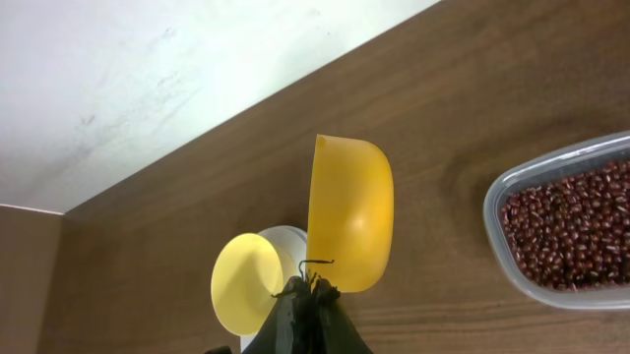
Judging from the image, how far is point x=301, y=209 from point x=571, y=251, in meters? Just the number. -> 0.318
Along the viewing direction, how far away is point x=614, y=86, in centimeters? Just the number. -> 31.6
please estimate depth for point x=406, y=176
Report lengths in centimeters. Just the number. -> 40.6
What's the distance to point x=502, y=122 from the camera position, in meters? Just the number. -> 0.363
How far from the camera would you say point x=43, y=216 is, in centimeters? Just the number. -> 92.0
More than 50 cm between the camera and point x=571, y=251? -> no
